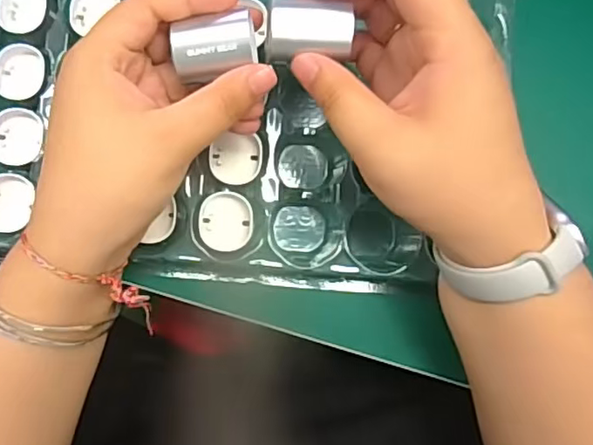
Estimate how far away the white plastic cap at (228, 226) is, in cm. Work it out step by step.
Opposite edges: (225, 191), (225, 254)
Actual size ≈ 3.4 cm
Size in pixels = 254 − 191 = 63 px
Focal length ≈ 580 px
Distance = focal length × actual size / size in pixels = 580 × 3.4 / 63 = 31.3 cm
